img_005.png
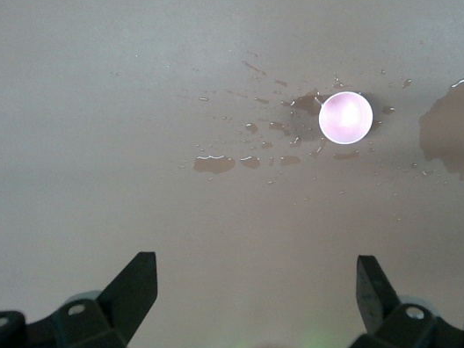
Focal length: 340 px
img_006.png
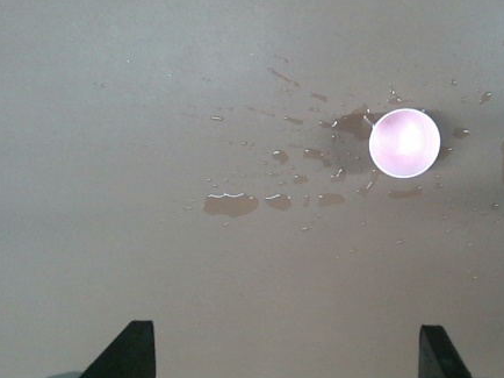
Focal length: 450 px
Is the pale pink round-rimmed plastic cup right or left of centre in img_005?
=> right
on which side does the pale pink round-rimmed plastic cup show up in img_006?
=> right
